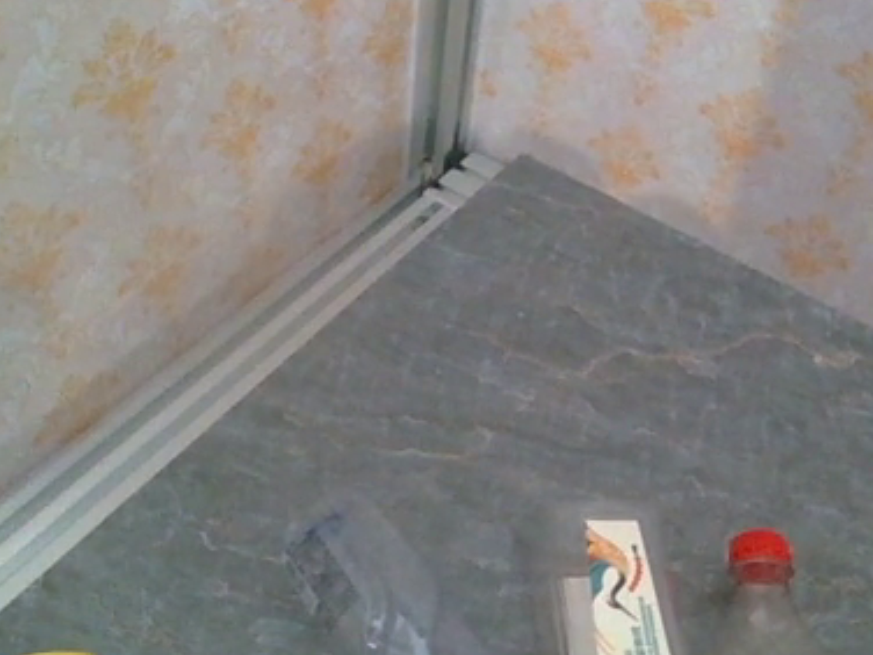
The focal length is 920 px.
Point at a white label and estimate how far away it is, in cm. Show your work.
Location: (632, 639)
Edges: (594, 606), (656, 599)
Size in pixels = √((656 - 594)² + (606 - 599)²) = 62 px
Real size ≈ 2.8 cm
Depth = focal length × real size / size in pixels = 920 × 2.8 / 62 = 41.5 cm
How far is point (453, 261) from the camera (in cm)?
60.6
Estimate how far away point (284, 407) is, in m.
0.506
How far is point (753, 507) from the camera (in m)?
0.512
